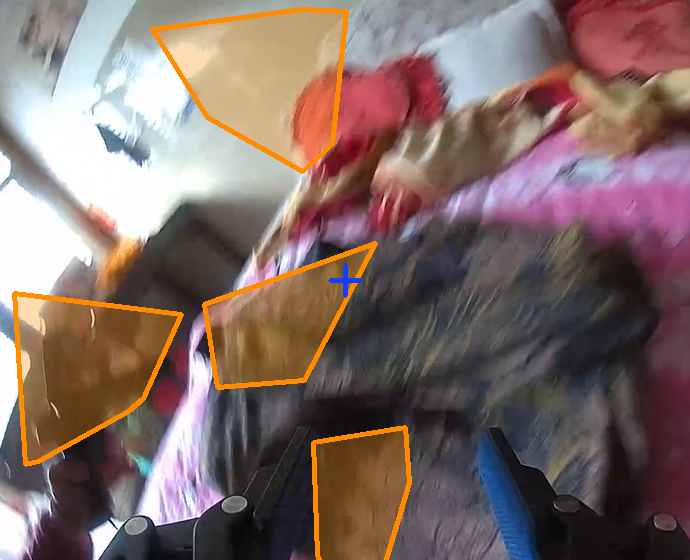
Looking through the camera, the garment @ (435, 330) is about 8.9 in away.
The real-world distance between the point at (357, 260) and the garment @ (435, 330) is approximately 5.0 in.
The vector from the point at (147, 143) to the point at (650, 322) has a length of 77.9 in.
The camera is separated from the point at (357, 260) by 13.1 in.
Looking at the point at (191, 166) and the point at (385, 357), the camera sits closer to the point at (385, 357).
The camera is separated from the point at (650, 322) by 4.6 in.
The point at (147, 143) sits 59.9 in from the camera.
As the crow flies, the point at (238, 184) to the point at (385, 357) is 61.7 in.
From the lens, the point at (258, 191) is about 63.9 in away.
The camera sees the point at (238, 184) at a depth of 63.8 in.
